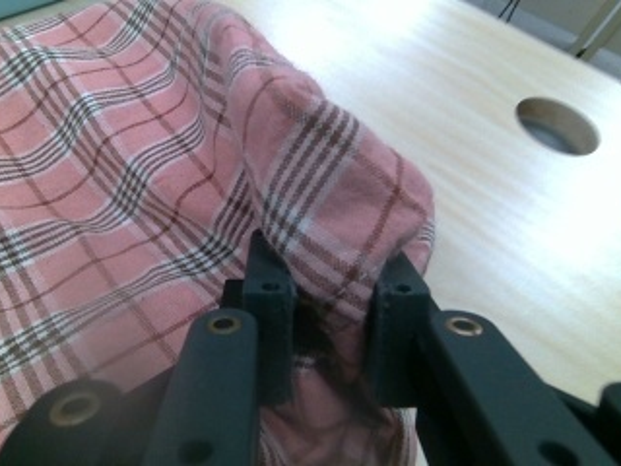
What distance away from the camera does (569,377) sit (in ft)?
0.549

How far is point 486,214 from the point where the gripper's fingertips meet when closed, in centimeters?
12.7

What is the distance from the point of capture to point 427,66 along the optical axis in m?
0.270

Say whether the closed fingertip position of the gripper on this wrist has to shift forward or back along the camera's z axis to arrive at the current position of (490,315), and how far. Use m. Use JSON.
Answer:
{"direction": "forward", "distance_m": 0.063}

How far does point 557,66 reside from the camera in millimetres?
298

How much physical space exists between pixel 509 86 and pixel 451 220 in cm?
12.8

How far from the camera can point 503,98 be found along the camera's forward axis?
26.6cm

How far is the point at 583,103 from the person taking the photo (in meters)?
0.277

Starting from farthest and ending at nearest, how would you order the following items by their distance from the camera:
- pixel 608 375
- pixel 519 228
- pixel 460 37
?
1. pixel 460 37
2. pixel 519 228
3. pixel 608 375

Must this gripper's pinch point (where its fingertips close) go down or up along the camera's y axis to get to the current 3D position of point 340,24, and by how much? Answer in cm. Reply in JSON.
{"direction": "up", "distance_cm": 14.5}

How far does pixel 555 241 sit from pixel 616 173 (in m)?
0.074

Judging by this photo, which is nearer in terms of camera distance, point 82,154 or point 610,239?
point 82,154

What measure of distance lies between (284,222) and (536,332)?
0.464ft

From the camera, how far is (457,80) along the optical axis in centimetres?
26.7

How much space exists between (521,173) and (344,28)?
145mm

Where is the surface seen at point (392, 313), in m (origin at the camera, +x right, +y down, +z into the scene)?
(0.014, 0.014, 0.073)

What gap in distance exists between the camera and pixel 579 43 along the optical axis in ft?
4.105

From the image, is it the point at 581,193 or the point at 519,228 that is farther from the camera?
the point at 581,193

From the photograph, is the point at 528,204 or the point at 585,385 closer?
the point at 585,385

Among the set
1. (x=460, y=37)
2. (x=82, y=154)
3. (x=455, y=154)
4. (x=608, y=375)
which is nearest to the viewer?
(x=82, y=154)

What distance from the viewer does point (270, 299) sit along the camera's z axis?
73 mm

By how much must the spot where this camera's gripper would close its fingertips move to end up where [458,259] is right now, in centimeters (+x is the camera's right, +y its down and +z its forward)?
(6.4, 0.5, 7.6)

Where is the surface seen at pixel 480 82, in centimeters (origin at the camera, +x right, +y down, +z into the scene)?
(10.6, -9.4, 27.1)

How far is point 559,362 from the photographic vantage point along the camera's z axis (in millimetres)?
171

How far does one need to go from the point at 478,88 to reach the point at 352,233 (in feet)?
0.752

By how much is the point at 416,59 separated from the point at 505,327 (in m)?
0.178

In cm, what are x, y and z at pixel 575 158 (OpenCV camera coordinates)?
(14.7, -4.2, 24.5)
